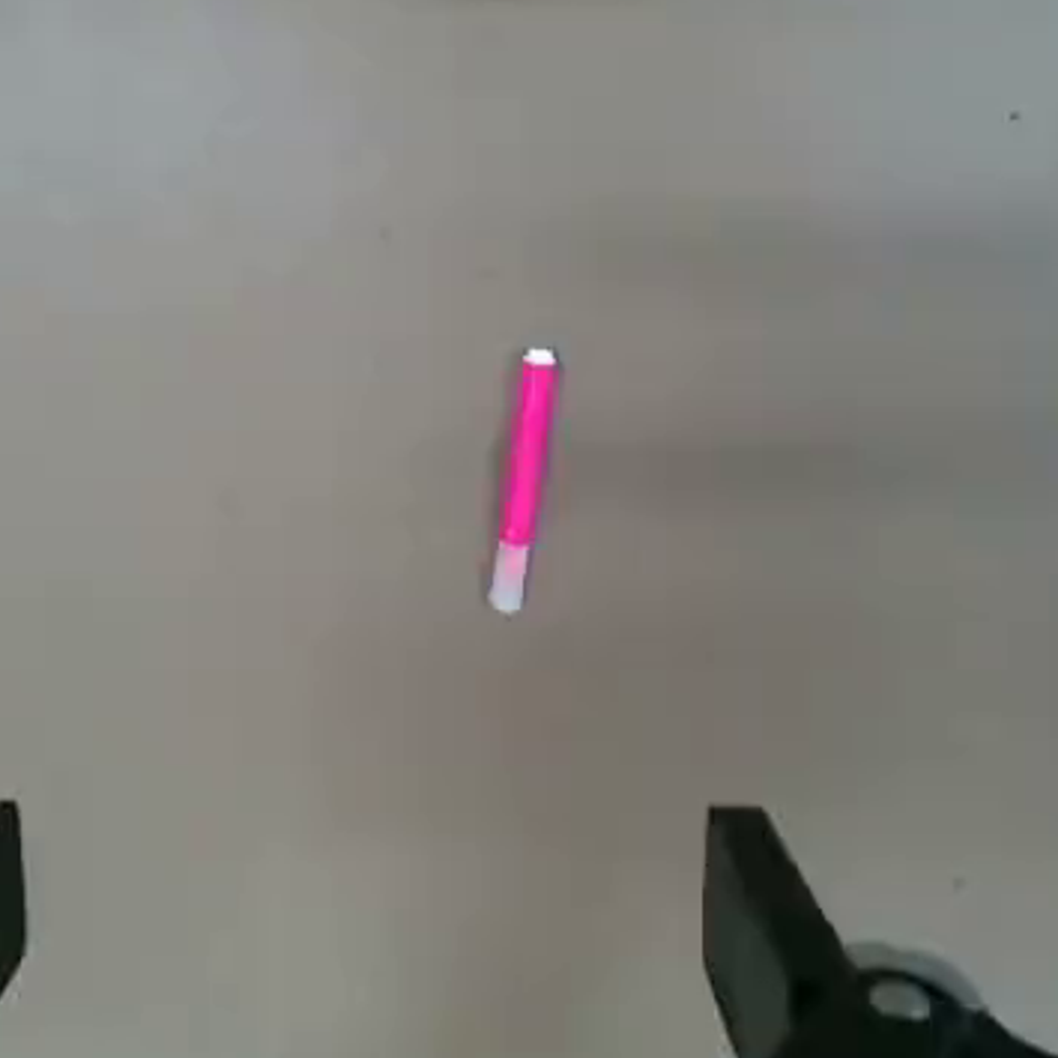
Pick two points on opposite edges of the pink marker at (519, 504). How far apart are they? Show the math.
Actual span ≈ 13.3 cm
Edge pixels: (503, 610), (543, 350)
Apparent span = √((543 − 503)² + (610 − 350)²) = 263 px
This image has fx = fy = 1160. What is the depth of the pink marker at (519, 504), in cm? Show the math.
Distance = focal length × actual span / apparent span = 1160 × 13.3 / 263 = 58.7 cm
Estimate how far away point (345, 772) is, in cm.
62.0
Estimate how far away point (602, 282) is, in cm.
55.8
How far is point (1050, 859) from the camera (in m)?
0.633
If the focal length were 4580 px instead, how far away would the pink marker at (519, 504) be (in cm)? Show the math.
Distance = focal length × actual span / apparent span = 4580 × 13.3 / 263 = 231.6 cm
